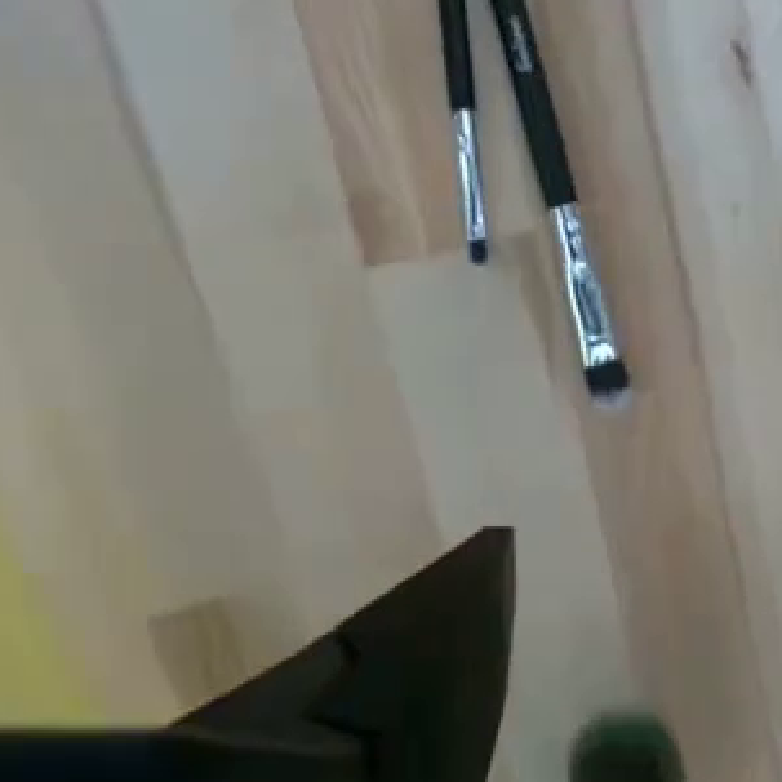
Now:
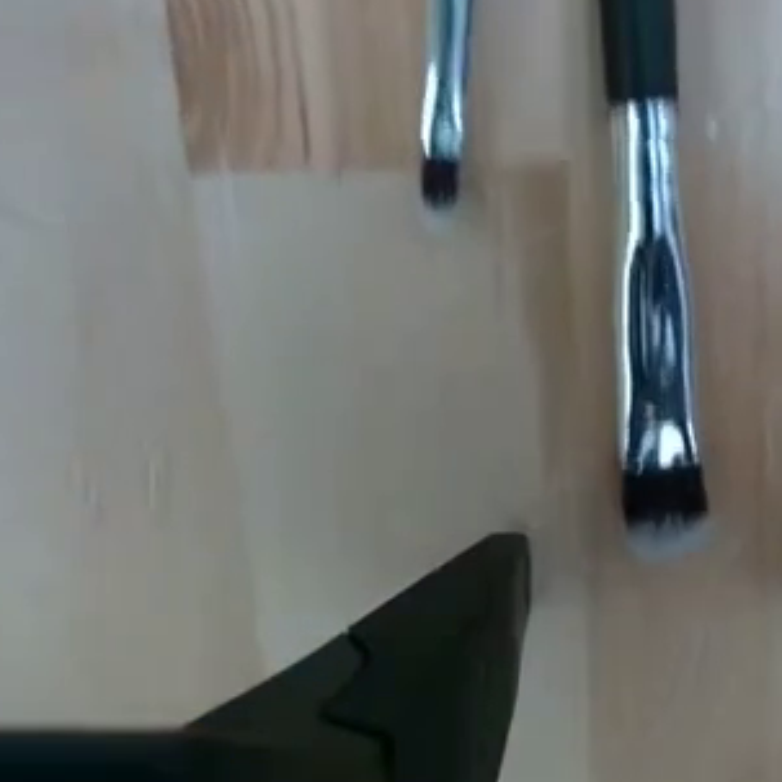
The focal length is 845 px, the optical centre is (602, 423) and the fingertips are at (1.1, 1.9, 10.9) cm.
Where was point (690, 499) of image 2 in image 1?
[620, 379]
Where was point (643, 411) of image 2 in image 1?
[589, 341]
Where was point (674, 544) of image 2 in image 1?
[617, 401]
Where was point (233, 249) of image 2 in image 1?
[389, 300]
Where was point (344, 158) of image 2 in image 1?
[433, 249]
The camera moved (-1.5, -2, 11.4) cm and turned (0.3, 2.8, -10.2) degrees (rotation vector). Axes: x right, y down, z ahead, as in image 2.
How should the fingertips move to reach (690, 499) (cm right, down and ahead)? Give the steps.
In image 1: (620, 379)
Lens distortion: small
Without the rotation = (620, 379) rotated by (-0.3, -2.8, 10.2) degrees = (586, 384)
Parallax in y = 384 - 499 = -115 px
Pixels from centre = 384 - 423 = -39 px
Depth = (focal length × move down - pixels from centre × move ahead) / parallax = (845 × (-2) - (-39) × 11.4) / (-115) = (-1690 - (-444.6)) / (-115) = -1245.4 / (-115) = 10.8 cm
Right of the camera = (x - centre x) × depth / focal length = (690 - 602) × 10.8 / 845 = 1.1 cm
Down from the camera = (y - centre y) × depth / focal length = (499 - 423) × 10.8 / 845 = 1.0 cm
Offset = (right, down, depth) - fingertips = (1.1, 1.0, 10.8) - (1.1, 1.9, 10.9) = (0.0, -0.9, -0.1) cm
Between the fingers? yes
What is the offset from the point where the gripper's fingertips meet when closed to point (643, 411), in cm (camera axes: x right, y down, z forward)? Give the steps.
In image 1: (589, 341)
Lens distortion: small
Without the rotation = (589, 341) rotated by (-0.3, -2.8, 10.2) degrees = (562, 341)
Parallax in x = 562 - 643 = -81 px
Pixels from centre = 562 - 602 = -40 px
Depth = (focal length × move right - pixels from centre × move ahead) / parallax = (845 × (-1.5) - (-40) × 11.4) / (-81) = (-1267.5 - (-456)) / (-81) = -811.5 / (-81) = 10.0 cm
Right of the camera = (x - centre x) × depth / focal length = (643 - 602) × 10.0 / 845 = 0.5 cm
Down from the camera = (y - centre y) × depth / focal length = (411 - 423) × 10.0 / 845 = -0.1 cm
Offset = (right, down, depth) - fingertips = (0.5, -0.1, 10.0) - (1.1, 1.9, 10.9) = (-0.6, -2.0, -0.9) cm
Between the fingers? no
